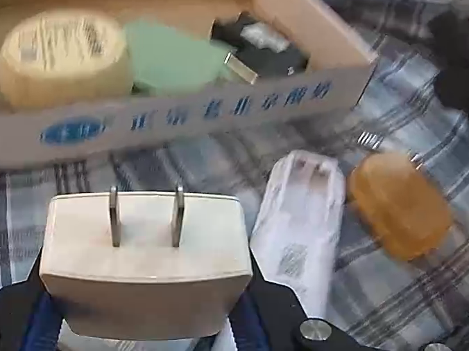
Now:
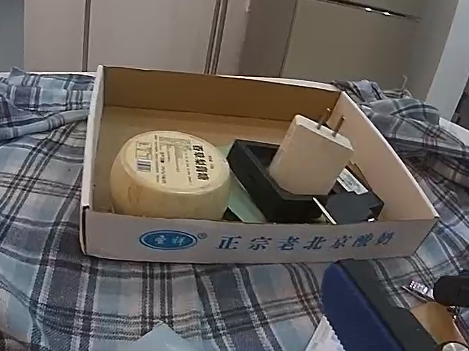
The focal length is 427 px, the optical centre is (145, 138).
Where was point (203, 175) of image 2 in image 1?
[97, 51]
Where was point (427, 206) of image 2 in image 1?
[360, 53]
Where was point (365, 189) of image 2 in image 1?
[288, 41]
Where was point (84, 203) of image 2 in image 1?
out of view
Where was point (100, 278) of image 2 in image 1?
[10, 193]
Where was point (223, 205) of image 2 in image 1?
[127, 82]
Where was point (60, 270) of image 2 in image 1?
out of view
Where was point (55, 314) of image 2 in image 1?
out of view
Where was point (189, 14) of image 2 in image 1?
out of view
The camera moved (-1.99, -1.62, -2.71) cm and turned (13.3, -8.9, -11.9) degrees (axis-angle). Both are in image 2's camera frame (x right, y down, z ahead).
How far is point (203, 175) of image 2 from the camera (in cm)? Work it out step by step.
Same point in image 1: (97, 51)
Lens distortion: small
With the camera's turn undone = (97, 51) rotated by (-13.3, 8.9, 11.9) degrees = (172, 150)
Parallax in x = 172 − 203 = -31 px
Pixels from centre = 172 − 145 = 27 px
Depth = (focal length × move right − pixels from centre × move ahead) / parallax = (427 × (-1.99) − 27 × (-2.71)) / (-31) = (-849.73 − (-73.17)) / (-31) = -776.56 / (-31) = 25.1 cm
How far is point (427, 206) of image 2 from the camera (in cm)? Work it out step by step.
Same point in image 1: (360, 53)
Lens distortion: too large to triangulate
Depth by eye ≈ 25.5 cm
